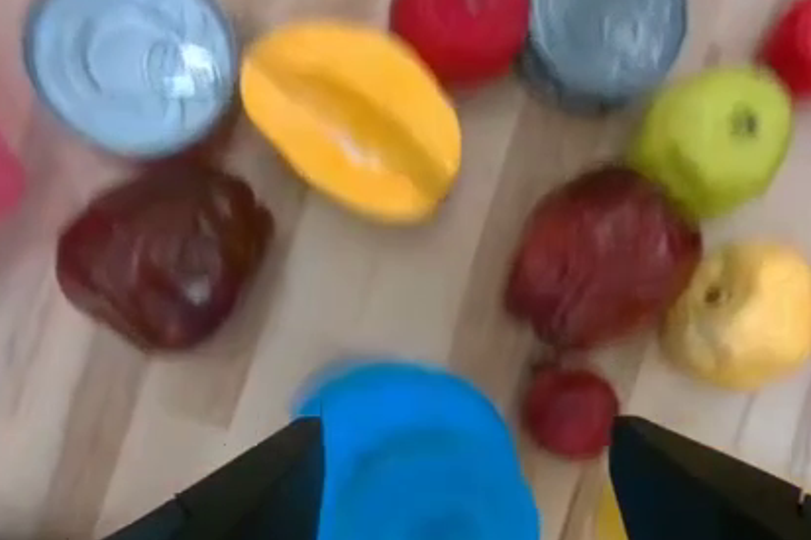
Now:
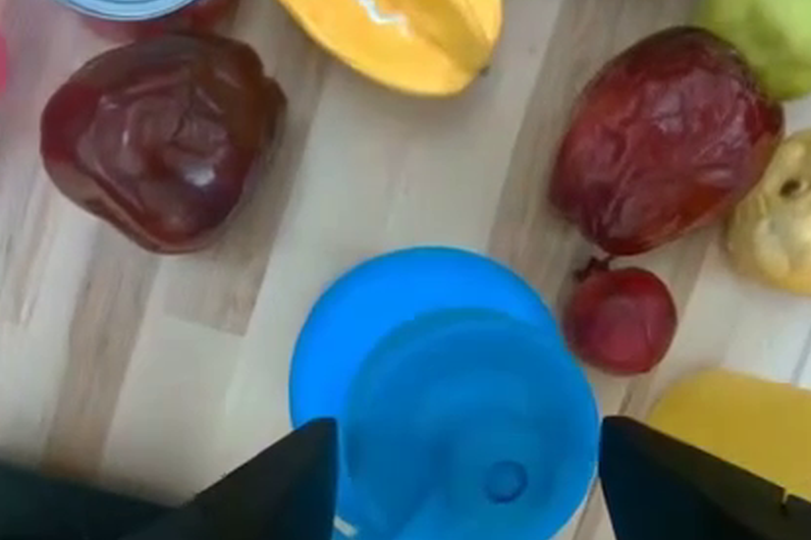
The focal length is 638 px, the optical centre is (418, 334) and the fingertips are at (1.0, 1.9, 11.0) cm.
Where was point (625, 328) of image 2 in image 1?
[575, 421]
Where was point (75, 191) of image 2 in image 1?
[82, 302]
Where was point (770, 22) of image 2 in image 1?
[687, 161]
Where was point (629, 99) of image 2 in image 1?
[571, 224]
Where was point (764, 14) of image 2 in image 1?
[682, 155]
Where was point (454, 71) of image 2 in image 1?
[420, 198]
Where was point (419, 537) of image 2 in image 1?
out of view
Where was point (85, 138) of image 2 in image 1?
[99, 260]
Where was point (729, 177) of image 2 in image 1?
[658, 291]
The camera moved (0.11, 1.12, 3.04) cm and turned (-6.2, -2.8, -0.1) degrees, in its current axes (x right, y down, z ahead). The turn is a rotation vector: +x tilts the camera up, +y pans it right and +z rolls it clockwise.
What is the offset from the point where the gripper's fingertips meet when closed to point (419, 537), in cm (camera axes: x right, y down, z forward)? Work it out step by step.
Same point in image 1: out of view, so can't triangulate
Depth ~ 10.4 cm
Right of the camera = (x - centre x) * depth / focal length = (419 - 418) * 10.4 / 638 = 0.0 cm
Down from the camera = (y - centre y) * depth / focal length = (537 - 334) * 10.4 / 638 = 3.3 cm
Offset = (right, down, depth) - fingertips = (0.0, 3.3, 10.4) - (1.0, 1.9, 11.0) = (-1.0, 1.4, -0.6) cm
Between the fingers? maybe
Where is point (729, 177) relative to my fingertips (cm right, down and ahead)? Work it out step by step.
Same point in image 1: (658, 291)
Lens distortion: small
Corrected for the turn = (658, 291) rotated by (6.2, 2.8, 0.1) degrees = (698, 220)
Disparity in y = 220 - 177 = 43 px
Pixels from centre = 220 - 334 = -114 px
Depth = (focal length * move down - pixels from centre * move ahead) / disparity = (638 * 1.12 - (-114) * 3.04) / 43 = (714.56 - (-346.56)) / 43 = 1061.12 / 43 = 24.7 cm
Right of the camera ~ 12.2 cm
Down from the camera ~ -6.1 cm
Offset = (right, down, depth) - fingertips = (12.2, -6.1, 24.7) - (1.0, 1.9, 11.0) = (11.2, -8.0, 13.7) cm
Between the fingers? no
